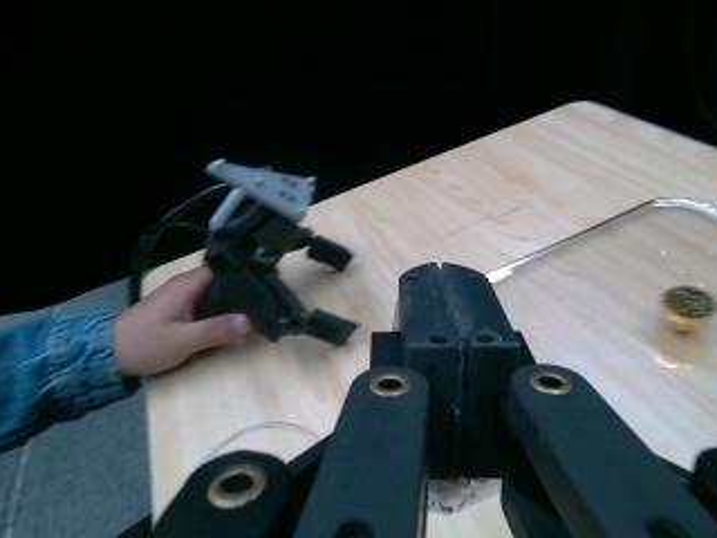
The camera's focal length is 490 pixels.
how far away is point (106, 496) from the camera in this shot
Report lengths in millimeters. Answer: 1134 millimeters
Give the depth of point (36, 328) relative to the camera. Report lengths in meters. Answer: 0.391 meters
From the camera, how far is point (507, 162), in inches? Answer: 22.0 inches
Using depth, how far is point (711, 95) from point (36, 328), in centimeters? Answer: 172.1 centimeters
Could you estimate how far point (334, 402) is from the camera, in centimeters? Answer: 35.8 centimeters
